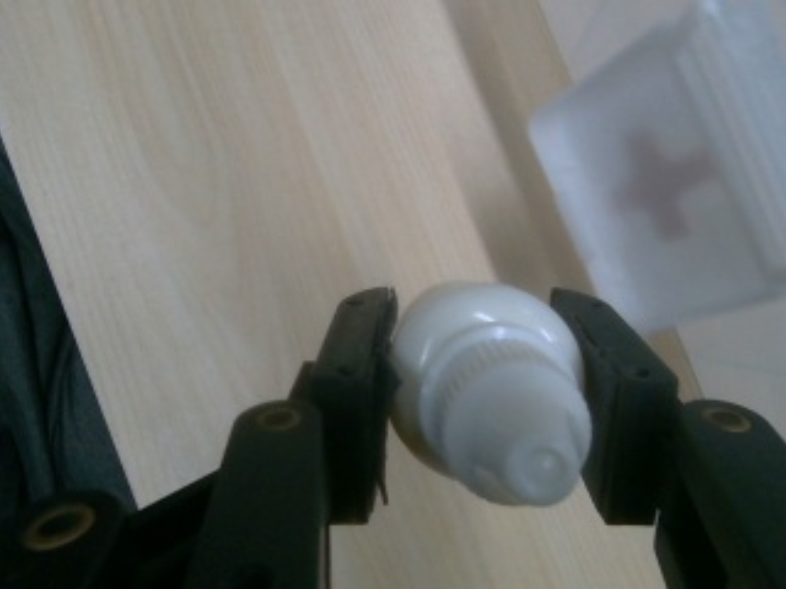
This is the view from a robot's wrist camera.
(1) How wide is the small white cap located at (504, 420), for grasping purposes? No need to be exact.
Solution: About 1 in.
